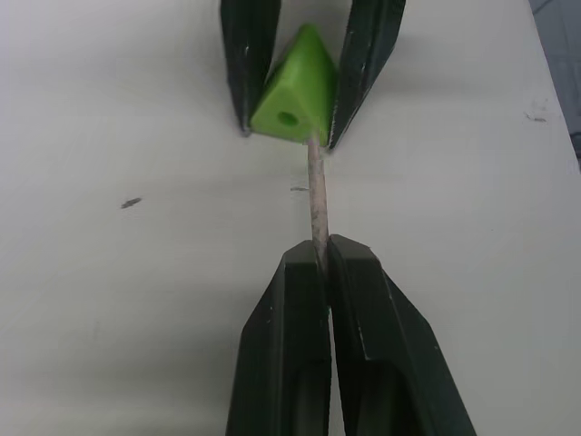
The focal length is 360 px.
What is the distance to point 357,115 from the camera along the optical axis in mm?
139

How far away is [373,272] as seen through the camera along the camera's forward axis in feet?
0.236

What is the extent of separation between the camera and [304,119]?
126 millimetres

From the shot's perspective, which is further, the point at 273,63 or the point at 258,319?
the point at 273,63

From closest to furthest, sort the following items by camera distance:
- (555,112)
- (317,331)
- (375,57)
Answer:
(317,331), (375,57), (555,112)

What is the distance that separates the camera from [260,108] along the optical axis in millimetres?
128

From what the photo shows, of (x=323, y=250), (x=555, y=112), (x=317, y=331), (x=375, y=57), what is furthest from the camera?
(x=555, y=112)

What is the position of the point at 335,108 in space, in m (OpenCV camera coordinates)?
(0.016, -0.037, 0.124)

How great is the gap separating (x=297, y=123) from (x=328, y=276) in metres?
0.066

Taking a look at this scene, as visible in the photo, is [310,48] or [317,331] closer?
[317,331]

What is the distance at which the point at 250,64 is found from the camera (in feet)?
0.404

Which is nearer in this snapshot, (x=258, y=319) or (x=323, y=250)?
(x=258, y=319)

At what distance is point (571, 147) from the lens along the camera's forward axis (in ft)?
0.434

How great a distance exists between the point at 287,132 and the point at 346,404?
0.311 feet

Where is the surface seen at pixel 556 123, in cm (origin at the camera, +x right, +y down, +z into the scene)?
(10.4, -3.6, 13.7)

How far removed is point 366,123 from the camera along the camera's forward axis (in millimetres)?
137

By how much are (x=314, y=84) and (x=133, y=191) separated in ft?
0.249

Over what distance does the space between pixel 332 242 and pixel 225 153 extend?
2.58 inches

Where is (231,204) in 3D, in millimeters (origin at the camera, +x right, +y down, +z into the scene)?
(-21, -4, 126)

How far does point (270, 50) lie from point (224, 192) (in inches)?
2.22

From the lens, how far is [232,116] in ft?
0.463

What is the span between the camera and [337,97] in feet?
0.401

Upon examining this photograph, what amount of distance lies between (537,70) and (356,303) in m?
0.144
